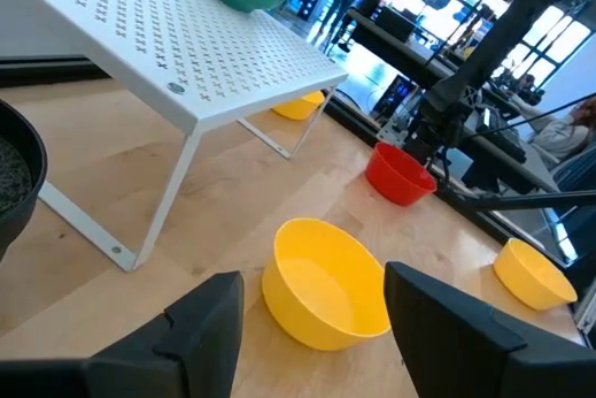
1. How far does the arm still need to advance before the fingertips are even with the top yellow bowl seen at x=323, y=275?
Around 9 in.
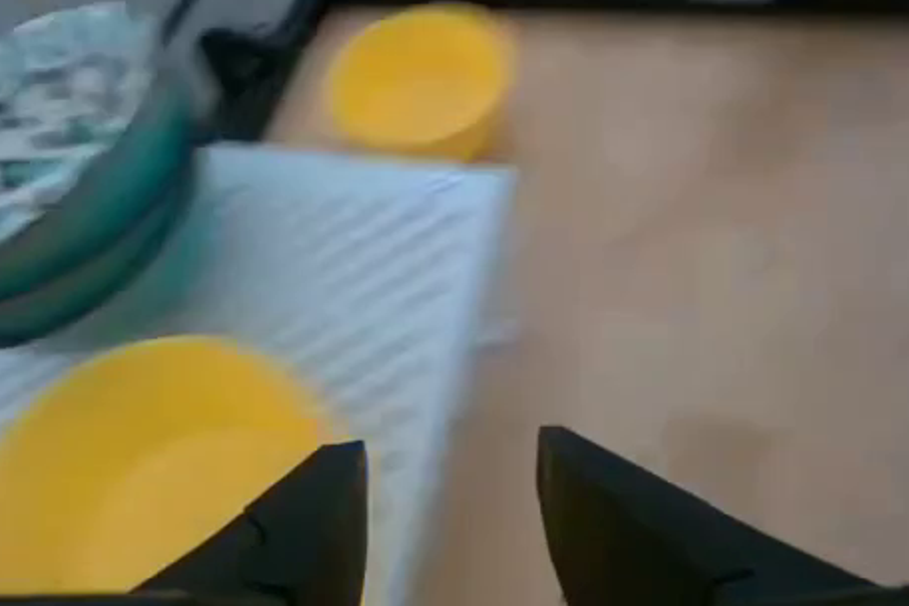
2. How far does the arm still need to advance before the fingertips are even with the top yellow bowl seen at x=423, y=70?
Around 16 in.
